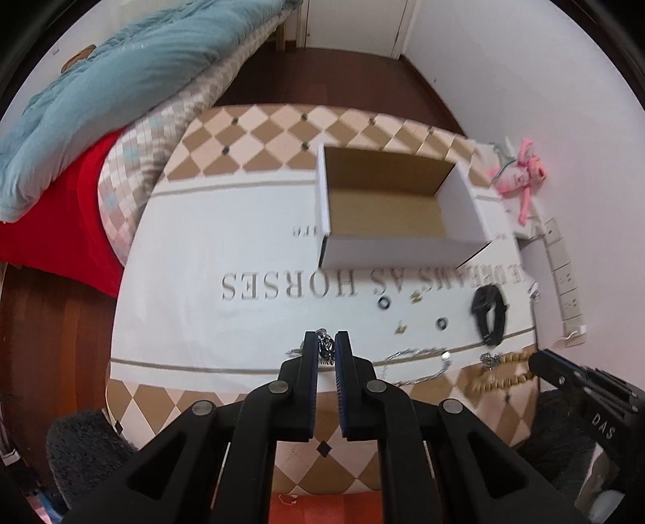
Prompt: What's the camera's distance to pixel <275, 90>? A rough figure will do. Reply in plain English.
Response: Its depth is about 113 centimetres.

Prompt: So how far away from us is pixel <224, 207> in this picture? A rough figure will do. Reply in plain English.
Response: Estimated at 29 centimetres.

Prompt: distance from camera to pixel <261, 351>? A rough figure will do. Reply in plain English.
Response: 23 centimetres from the camera.

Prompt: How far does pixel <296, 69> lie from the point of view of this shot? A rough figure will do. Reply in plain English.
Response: About 127 centimetres.

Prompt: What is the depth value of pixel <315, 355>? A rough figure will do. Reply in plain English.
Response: 11 centimetres.

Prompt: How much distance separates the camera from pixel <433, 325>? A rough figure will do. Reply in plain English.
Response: 26 centimetres, roughly.

